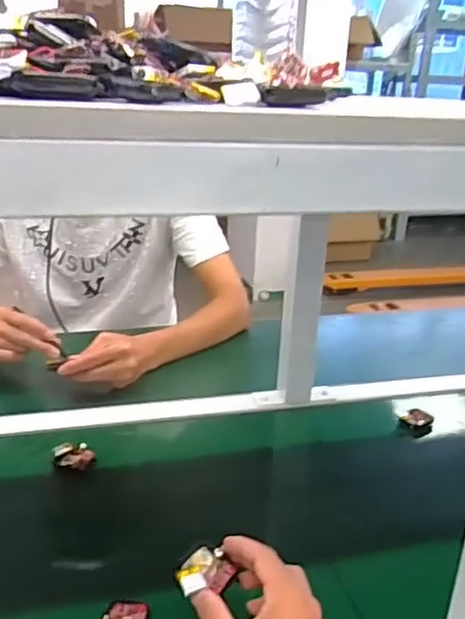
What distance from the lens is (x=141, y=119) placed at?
326 mm

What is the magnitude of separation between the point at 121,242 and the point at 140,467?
0.396 m

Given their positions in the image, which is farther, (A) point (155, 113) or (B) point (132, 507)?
(B) point (132, 507)

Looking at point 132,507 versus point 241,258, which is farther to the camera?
point 241,258

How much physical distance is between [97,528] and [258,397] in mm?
451

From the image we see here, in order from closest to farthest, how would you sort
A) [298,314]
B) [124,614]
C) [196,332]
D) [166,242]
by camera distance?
[124,614] < [298,314] < [196,332] < [166,242]

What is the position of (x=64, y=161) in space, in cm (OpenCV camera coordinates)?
(-8.2, -7.3, 30.8)

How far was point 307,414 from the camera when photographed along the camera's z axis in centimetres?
91.4

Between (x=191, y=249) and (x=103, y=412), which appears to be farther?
(x=191, y=249)

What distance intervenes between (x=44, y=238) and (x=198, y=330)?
32.4 cm

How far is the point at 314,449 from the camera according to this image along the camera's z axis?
91.1 cm

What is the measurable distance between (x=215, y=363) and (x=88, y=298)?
0.942ft

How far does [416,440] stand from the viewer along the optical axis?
0.812 metres

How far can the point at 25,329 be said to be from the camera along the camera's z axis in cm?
84.9

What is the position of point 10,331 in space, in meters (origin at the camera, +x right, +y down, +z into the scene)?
(-0.302, 0.030, 0.844)

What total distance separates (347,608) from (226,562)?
14.0 centimetres

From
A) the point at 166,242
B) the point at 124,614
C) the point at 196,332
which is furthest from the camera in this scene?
the point at 166,242

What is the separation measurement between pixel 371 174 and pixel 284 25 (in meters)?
0.275

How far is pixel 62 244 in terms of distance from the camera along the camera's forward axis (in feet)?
3.563

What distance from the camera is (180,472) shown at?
3.415ft

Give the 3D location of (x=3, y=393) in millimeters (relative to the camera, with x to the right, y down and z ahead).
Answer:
(-361, 132, 976)

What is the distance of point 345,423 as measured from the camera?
0.884 meters

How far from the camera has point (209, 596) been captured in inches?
18.20
